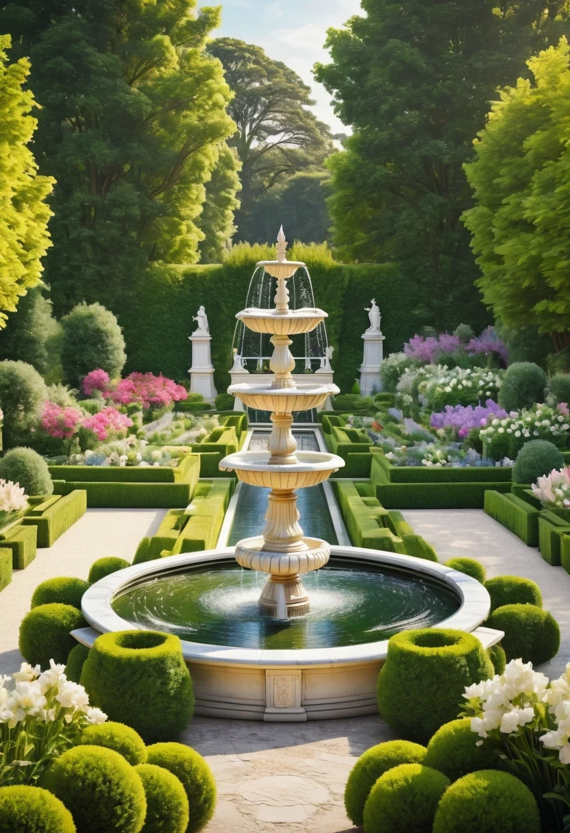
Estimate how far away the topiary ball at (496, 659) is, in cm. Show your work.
Edge pixels: (493, 645), (502, 674)
Physical span: about 24.6 cm
Span in the image = sqrt((502 - 493)^2 + (674 - 645)^2) = 30 px
Focal length: about 990 px
Depth = focal length * physical span / span in the image = 990 * 24.6 / 30 = 811.8 cm
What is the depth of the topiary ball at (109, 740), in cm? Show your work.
Edge pixels: (82, 730), (147, 757)
Physical span: about 39.7 cm
Span in the image = sqrt((147 - 82)^2 + (757 - 730)^2) = 70 px
Depth = focal length * physical span / span in the image = 990 * 39.7 / 70 = 561.5 cm
